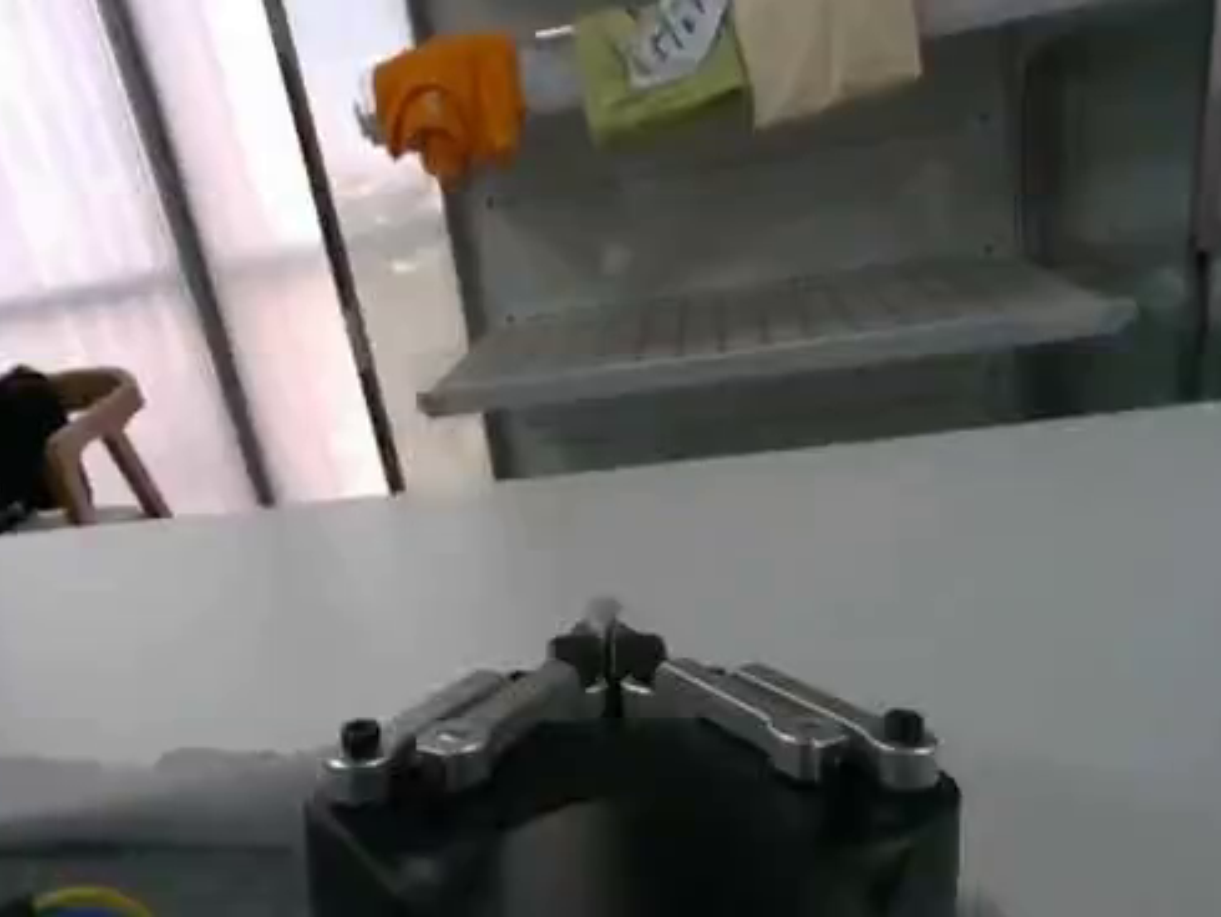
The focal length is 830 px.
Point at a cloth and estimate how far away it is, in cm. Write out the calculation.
Position in the image: (452, 103)
Edge pixels: (380, 120), (523, 98)
Size in the image = √((523 − 380)² + (120 − 98)²) = 145 px
True size ≈ 18.3 cm
Depth = focal length × true size / size in the image = 830 × 18.3 / 145 = 104.8 cm
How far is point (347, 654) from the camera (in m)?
0.40
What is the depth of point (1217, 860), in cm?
21.8
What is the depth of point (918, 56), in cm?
90.9
